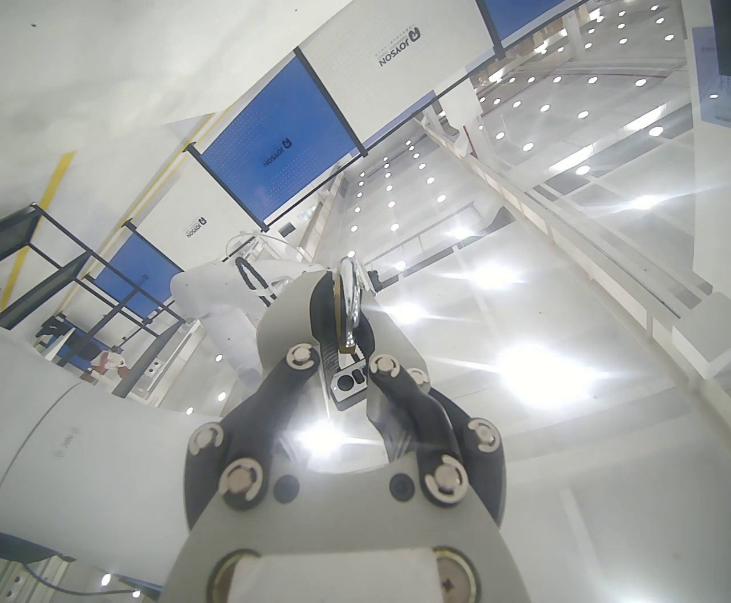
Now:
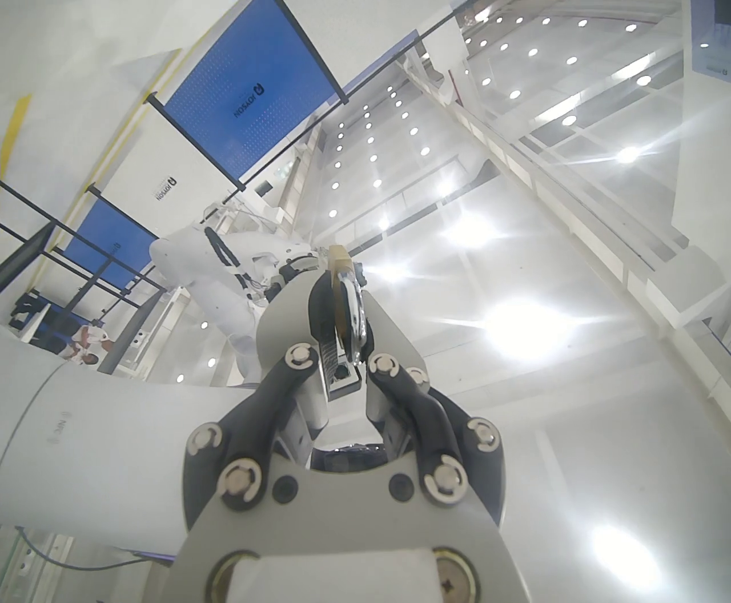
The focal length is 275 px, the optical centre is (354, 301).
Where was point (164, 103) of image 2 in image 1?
[202, 152]
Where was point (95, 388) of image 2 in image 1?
[106, 406]
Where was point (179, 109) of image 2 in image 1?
[214, 158]
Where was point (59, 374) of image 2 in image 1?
[73, 392]
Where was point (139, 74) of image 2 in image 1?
[180, 127]
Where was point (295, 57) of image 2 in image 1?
[321, 116]
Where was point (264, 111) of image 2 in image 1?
[290, 161]
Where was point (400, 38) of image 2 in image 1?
[417, 98]
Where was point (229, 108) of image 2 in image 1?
[259, 158]
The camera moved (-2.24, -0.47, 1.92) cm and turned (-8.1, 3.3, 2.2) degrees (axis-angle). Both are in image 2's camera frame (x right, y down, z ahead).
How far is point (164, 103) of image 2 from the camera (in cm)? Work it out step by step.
Match in image 1: (202, 152)
Lens distortion: too large to triangulate
Estimated depth ≈ 254.7 cm
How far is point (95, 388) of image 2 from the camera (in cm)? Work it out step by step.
Match in image 1: (106, 406)
Lens distortion: too large to triangulate
Estimated depth ≈ 36.7 cm
